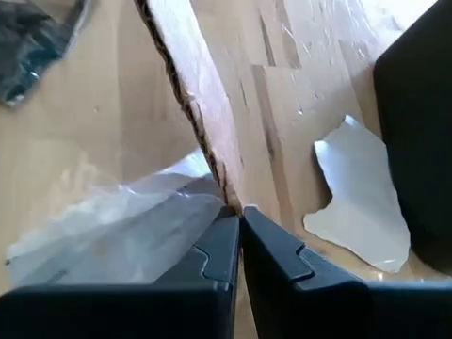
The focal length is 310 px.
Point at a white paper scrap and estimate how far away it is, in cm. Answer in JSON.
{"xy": [363, 201], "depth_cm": 20.1}
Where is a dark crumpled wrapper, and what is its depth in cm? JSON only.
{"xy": [7, 42], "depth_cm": 16.7}
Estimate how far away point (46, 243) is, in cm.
14.1
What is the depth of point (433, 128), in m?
0.19
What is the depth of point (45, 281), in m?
0.13
